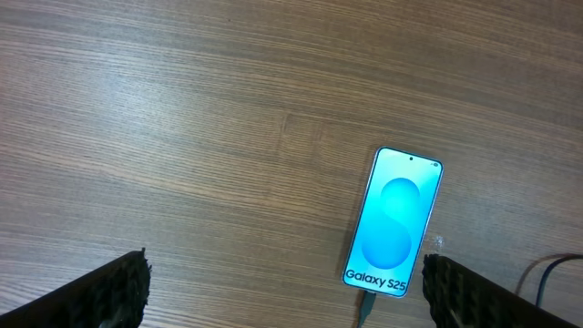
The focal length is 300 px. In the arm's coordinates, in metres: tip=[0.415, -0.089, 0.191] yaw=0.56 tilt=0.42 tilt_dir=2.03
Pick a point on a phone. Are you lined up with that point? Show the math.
Phone: pixel (405, 173)
Where the gripper would land: (281, 189)
Error right in the image ≈ 0.125 m
Error up in the image ≈ 0.018 m
Image right, in the arm's axes = (cos(yaw), sin(yaw)) = (cos(0.56), sin(0.56)) = (0.847, 0.531)
Image up, in the arm's axes = (-sin(yaw), cos(yaw)) = (-0.531, 0.847)
Move = error right × image right + error up × image up = 0.125 × (0.847, 0.531) + 0.018 × (-0.531, 0.847) = (0.096, 0.082) m
New position = tip + move = (0.415, -0.089) + (0.096, 0.082) = (0.511, -0.007) m
Length of the move = √(0.096² + 0.082²) = 0.126 m
Lined up (within 0.02 m)? 0.126 ≥ 0.02, so no
